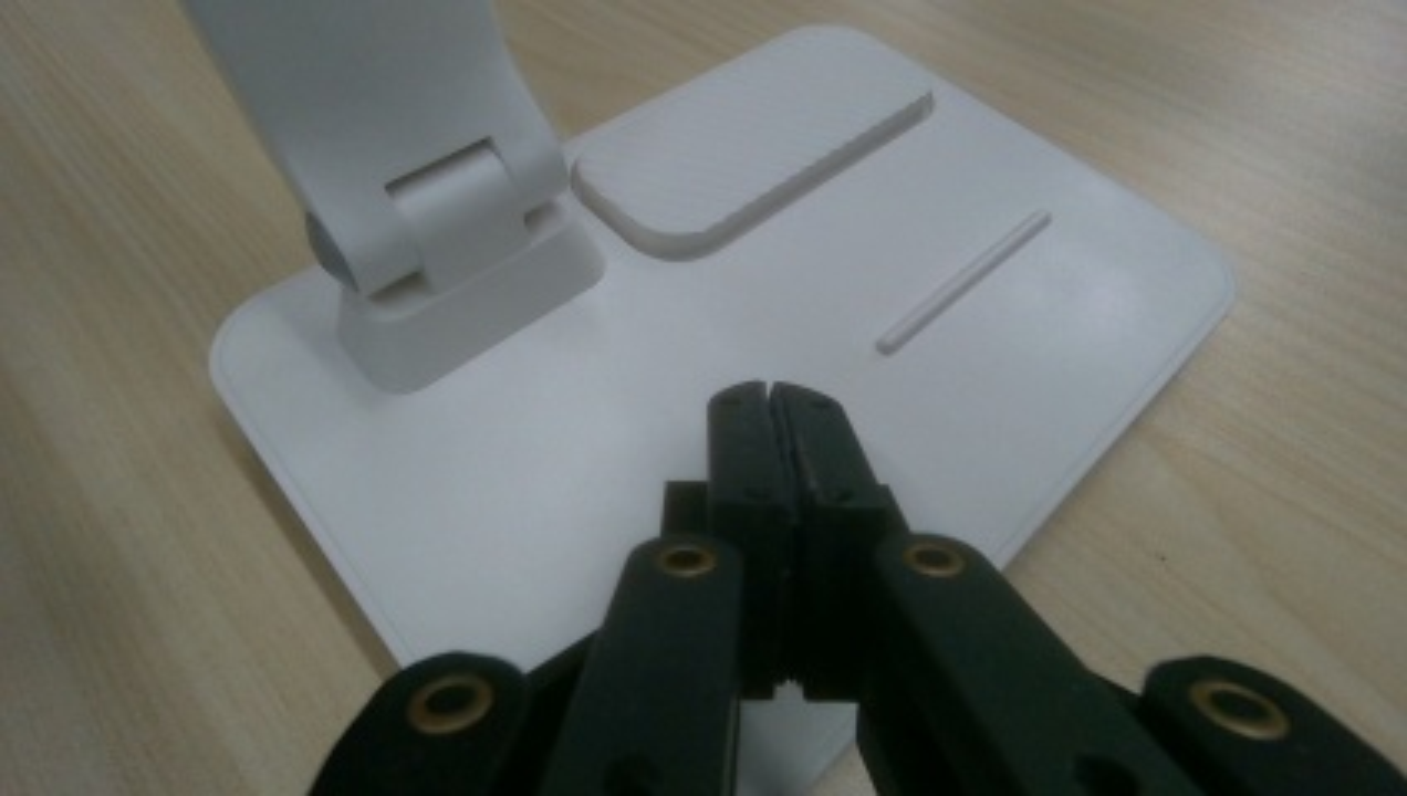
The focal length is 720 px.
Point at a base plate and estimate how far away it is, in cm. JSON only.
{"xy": [476, 489], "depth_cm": 11.3}
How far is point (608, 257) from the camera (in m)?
0.140
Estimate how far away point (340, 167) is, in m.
0.100
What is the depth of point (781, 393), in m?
0.096
